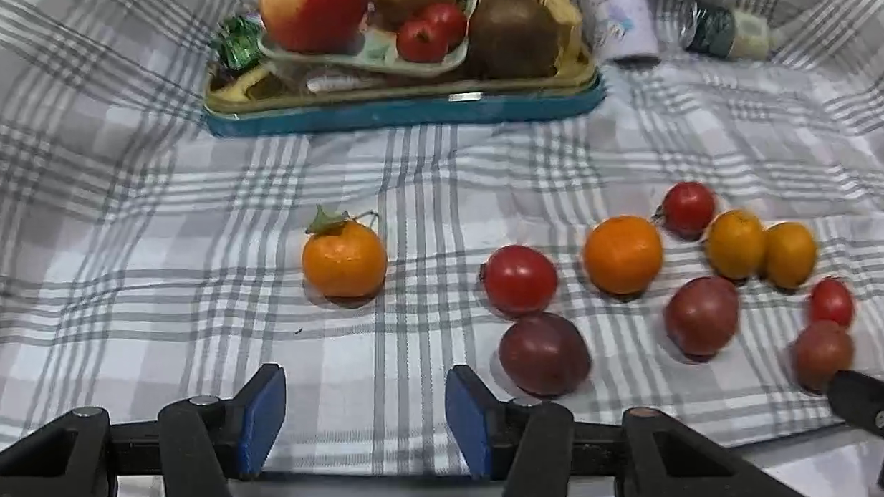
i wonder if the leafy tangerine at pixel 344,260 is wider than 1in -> Yes.
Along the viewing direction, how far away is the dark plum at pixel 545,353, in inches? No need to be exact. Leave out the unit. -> 9
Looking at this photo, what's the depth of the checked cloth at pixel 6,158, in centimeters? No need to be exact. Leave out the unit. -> 28
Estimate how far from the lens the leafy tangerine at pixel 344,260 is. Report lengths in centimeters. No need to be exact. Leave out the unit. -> 25
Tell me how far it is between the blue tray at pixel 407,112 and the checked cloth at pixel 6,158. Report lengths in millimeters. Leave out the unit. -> 276
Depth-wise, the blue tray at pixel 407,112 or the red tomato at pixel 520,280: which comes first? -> red tomato
